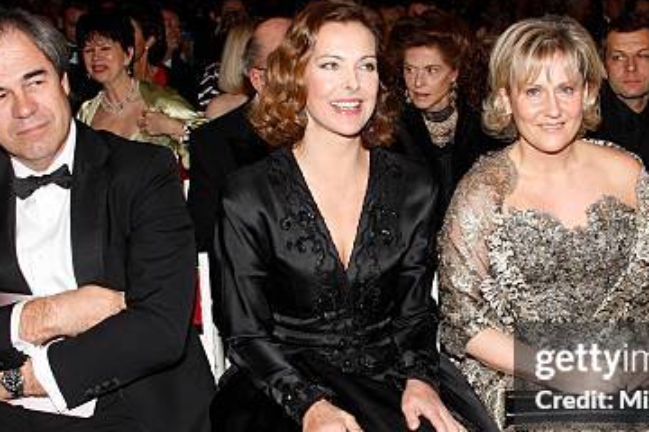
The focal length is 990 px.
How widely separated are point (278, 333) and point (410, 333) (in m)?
0.38

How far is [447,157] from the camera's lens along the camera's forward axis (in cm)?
475

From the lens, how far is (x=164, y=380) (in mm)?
2798

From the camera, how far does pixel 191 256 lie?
284 centimetres

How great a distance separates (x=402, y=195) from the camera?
9.60ft

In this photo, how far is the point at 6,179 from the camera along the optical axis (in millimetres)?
2906

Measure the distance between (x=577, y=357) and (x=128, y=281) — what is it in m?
1.33

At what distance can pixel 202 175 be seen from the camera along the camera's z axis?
417 cm

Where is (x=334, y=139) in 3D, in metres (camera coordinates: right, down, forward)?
(0.03, -0.23, 2.95)

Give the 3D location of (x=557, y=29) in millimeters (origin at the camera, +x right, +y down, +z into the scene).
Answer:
(708, -567, 2982)

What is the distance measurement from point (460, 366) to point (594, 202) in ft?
2.14

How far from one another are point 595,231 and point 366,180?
70 cm

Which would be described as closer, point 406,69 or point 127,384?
point 127,384

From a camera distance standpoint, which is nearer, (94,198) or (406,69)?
(94,198)

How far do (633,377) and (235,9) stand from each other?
7856 mm

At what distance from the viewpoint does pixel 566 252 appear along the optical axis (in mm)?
2909

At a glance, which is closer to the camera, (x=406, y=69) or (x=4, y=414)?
(x=4, y=414)

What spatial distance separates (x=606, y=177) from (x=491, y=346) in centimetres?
65

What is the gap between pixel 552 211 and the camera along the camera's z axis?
9.77 feet

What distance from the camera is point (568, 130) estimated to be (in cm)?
295

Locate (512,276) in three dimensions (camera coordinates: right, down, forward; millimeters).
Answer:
(564, 181, 2937)
